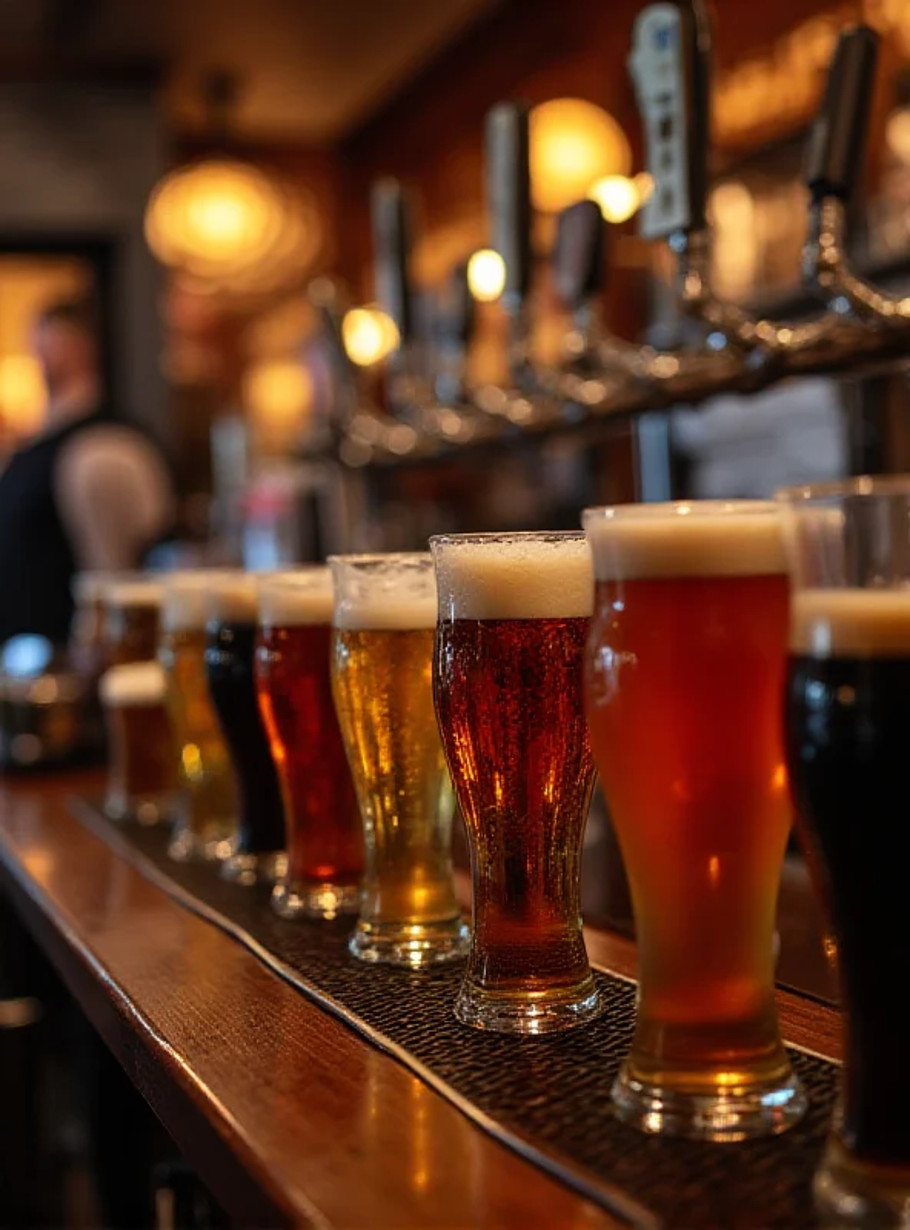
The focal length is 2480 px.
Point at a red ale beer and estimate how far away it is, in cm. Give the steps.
Location: (518, 769)
Endpoints: (509, 538), (532, 1032)
Apparent size = sqrt((532 - 509)^2 + (1032 - 538)^2) = 495 px
Actual size: about 21.0 cm
Depth = focal length * actual size / apparent size = 2480 * 21.0 / 495 = 105.2 cm
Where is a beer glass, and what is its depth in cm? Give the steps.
Location: (695, 801)
Endpoints: (681, 506), (714, 1138)
Apparent size = sqrt((714 - 681)^2 + (1138 - 506)^2) = 633 px
Actual size: about 23.5 cm
Depth = focal length * actual size / apparent size = 2480 * 23.5 / 633 = 92.1 cm
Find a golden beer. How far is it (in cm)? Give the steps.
Location: (395, 758)
Endpoints: (377, 555), (417, 964)
Apparent size = sqrt((417 - 377)^2 + (964 - 555)^2) = 411 px
Actual size: about 19.5 cm
Depth = focal length * actual size / apparent size = 2480 * 19.5 / 411 = 117.7 cm
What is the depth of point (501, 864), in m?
1.06
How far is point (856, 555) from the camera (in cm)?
84.5
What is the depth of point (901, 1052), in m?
0.84
